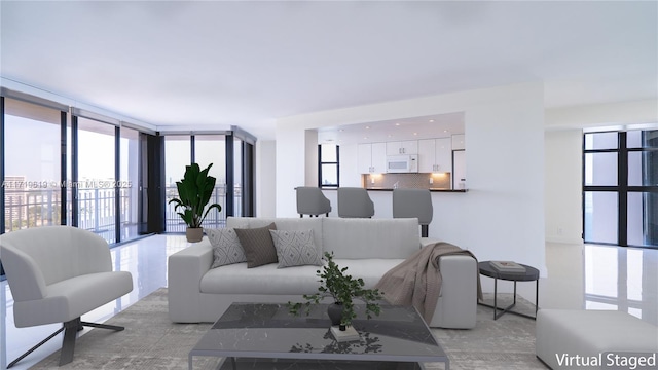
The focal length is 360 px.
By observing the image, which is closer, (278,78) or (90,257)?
(90,257)

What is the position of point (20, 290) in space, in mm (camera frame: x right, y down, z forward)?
(-2022, 690, 2342)

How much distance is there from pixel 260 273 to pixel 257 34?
2.20 metres

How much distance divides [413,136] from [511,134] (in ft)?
11.6

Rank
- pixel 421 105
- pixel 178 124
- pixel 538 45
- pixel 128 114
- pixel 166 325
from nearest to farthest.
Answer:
1. pixel 166 325
2. pixel 538 45
3. pixel 421 105
4. pixel 128 114
5. pixel 178 124

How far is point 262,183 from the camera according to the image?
11.1m

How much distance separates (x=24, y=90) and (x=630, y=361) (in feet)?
22.6

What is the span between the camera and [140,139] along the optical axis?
8.31m

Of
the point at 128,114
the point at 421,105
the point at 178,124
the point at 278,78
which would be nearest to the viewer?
the point at 278,78

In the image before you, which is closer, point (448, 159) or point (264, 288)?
point (264, 288)

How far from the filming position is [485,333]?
2.81 metres

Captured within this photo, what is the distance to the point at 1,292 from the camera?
160 inches

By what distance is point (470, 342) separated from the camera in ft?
8.70

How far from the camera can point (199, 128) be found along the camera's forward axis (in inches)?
342

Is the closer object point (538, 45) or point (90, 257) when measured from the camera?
point (90, 257)

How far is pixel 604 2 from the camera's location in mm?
2775

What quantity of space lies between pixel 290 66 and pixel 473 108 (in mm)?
2934

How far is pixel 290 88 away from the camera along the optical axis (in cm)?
536

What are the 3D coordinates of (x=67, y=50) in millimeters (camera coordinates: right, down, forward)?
(-2724, -1397, 3725)

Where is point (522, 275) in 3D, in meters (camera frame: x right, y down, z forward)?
(1.59, 0.75, 2.93)

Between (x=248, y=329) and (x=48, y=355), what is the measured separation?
60.6 inches

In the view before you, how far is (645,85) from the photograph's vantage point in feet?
17.6

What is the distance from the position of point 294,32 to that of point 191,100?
3.34m
